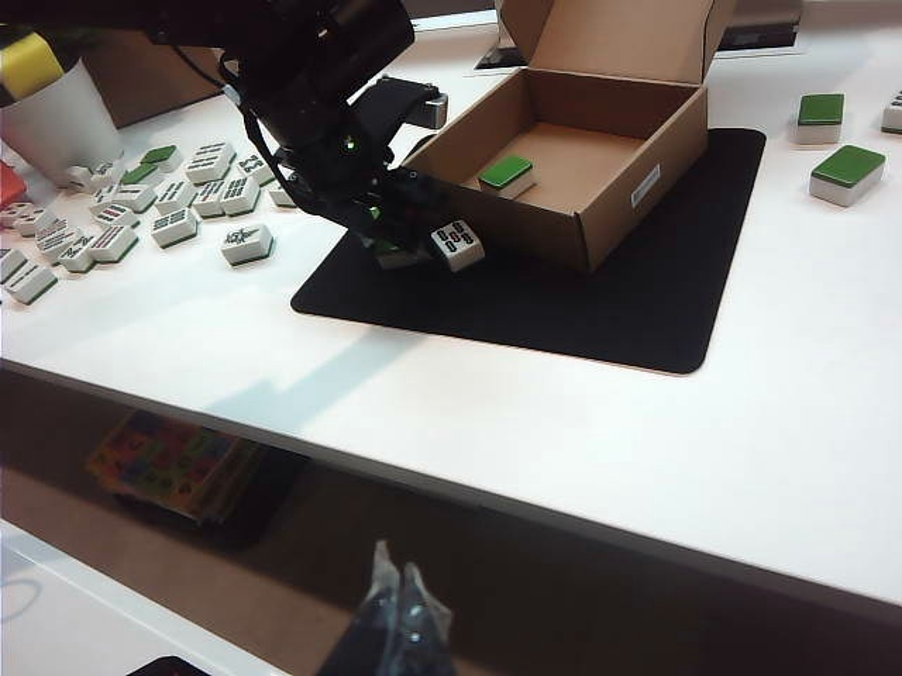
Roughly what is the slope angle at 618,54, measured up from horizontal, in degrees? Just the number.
37
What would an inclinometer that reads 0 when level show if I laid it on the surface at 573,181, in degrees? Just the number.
0
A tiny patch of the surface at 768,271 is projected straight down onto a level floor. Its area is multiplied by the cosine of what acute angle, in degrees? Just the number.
0
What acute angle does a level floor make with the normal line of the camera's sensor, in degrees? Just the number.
44
